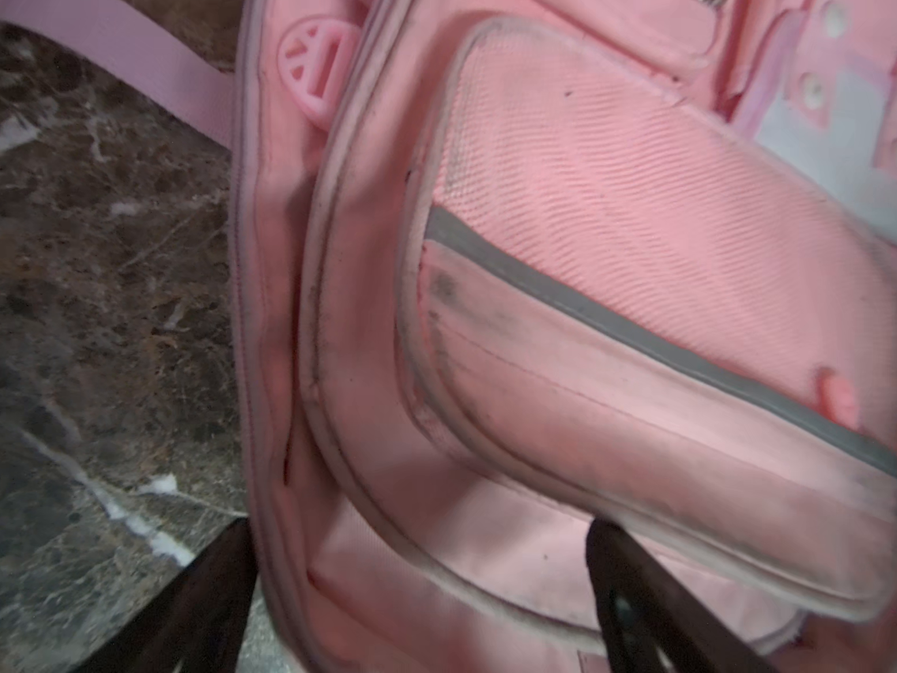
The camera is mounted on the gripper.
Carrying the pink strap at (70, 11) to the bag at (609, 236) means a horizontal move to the right in the frame.
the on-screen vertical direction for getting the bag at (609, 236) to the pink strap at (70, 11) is up
